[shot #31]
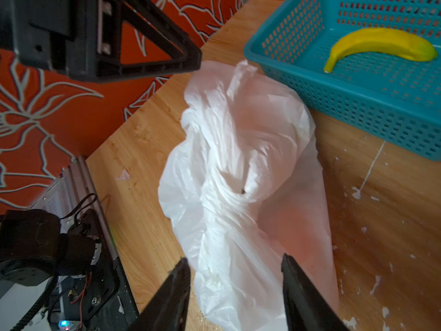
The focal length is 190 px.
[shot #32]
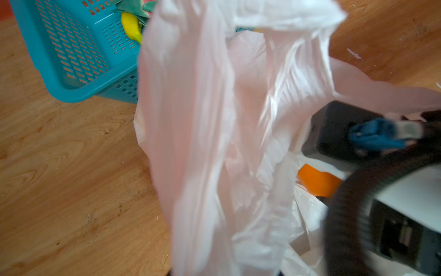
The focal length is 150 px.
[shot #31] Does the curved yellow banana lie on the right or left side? right
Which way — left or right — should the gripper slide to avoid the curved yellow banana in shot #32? right
